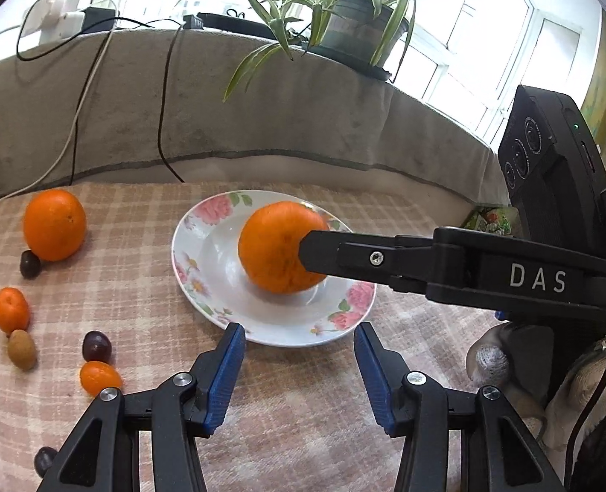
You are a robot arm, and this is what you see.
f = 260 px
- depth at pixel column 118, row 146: 26cm
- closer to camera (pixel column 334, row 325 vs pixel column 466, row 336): pixel column 334, row 325
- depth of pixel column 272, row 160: 37cm
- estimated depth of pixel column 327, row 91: 31cm
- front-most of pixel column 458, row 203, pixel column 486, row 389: pixel column 486, row 389
